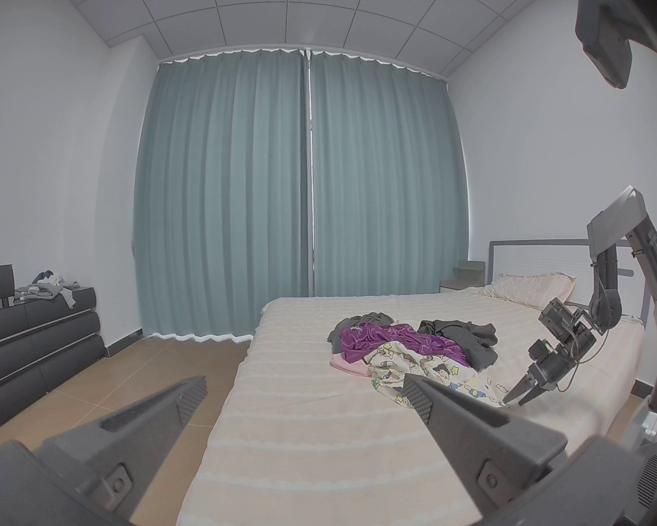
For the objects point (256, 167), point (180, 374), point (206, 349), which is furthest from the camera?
point (256, 167)

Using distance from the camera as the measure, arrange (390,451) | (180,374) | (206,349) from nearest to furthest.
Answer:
(390,451) → (180,374) → (206,349)

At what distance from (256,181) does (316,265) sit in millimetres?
858

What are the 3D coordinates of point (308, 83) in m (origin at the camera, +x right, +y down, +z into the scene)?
(-0.143, -1.703, 1.637)

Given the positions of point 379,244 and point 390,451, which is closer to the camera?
point 390,451

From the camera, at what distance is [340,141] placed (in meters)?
1.736

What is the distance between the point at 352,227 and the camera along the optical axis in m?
1.795

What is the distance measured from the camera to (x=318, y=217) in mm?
1723

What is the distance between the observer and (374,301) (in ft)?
4.554

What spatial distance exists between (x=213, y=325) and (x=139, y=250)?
96.0 cm

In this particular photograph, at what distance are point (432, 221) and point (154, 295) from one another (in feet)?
8.862

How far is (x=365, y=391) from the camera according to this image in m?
0.433

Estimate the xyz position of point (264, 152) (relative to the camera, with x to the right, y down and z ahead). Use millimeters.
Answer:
(-515, -945, 1611)

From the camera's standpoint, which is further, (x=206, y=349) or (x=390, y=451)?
(x=206, y=349)

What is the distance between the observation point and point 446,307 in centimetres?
117.5

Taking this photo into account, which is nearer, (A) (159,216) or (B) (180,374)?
(B) (180,374)

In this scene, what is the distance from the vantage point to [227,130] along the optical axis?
153.0cm

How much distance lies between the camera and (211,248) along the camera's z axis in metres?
1.581

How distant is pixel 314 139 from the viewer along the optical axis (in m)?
1.680

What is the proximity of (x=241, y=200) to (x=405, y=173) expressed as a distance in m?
1.501

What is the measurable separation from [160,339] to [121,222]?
1117 millimetres

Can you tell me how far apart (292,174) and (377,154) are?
80.0cm

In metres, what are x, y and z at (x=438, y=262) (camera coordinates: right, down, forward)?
(1.112, -0.018, 2.023)
